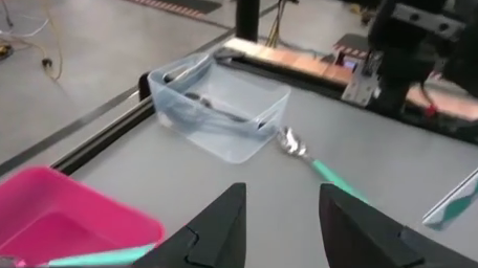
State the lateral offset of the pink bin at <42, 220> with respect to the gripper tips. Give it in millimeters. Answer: Left by 258 mm.
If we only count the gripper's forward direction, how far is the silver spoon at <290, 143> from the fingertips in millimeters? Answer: 413 mm.
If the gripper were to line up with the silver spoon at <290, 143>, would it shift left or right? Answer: Right.
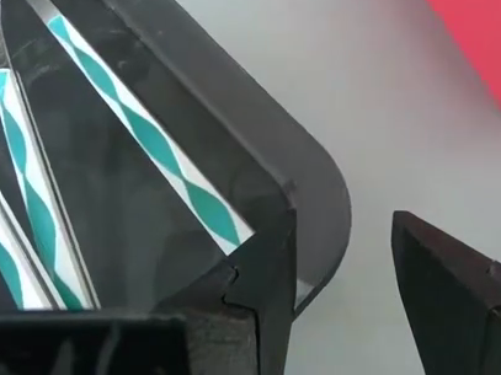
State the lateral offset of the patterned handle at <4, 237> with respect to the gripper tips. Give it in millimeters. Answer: Left by 110 mm.
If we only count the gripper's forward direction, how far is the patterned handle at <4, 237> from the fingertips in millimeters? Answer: 15 mm.
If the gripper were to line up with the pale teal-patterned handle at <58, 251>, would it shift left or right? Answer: Left.
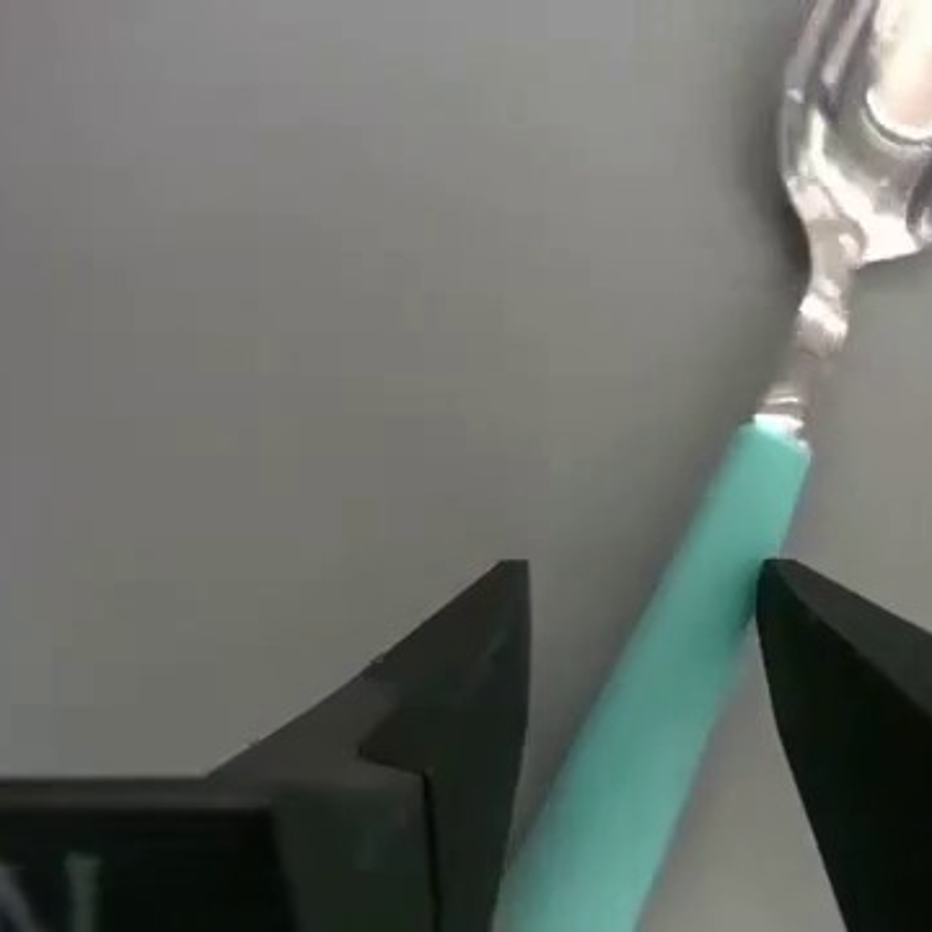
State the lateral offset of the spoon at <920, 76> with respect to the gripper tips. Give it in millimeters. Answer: Right by 39 mm.
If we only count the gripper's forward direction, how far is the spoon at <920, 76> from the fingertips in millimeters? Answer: 39 mm.
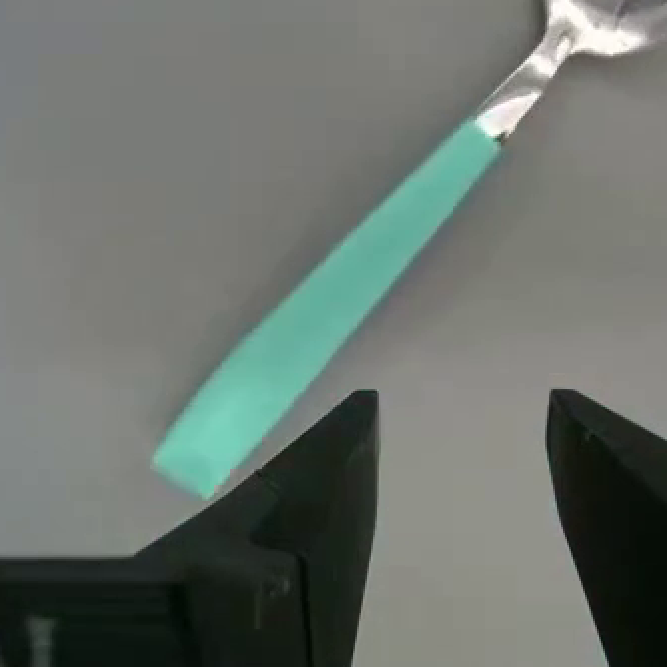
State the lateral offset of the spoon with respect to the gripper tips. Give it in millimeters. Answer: Right by 37 mm.
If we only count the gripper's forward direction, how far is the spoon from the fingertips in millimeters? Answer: 71 mm.
